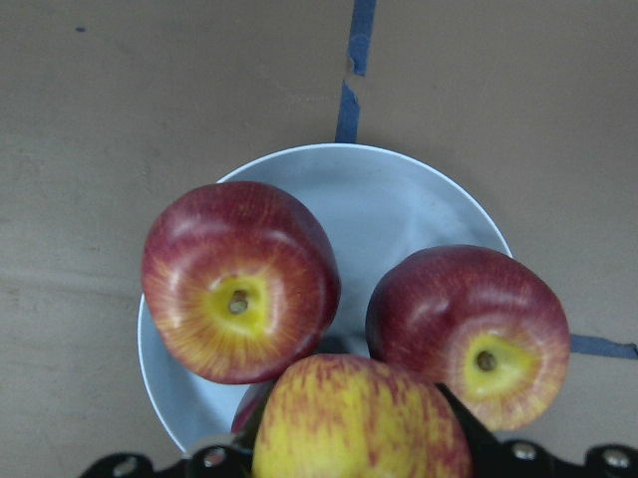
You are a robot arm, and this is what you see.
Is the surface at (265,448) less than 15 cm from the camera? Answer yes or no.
Yes.
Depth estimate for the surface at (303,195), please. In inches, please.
8.5 in.
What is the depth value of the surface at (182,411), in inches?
8.9 in.
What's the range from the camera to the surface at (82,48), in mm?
208 mm.
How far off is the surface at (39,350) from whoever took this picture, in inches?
9.1 in.
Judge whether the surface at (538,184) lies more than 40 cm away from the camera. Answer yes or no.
No.
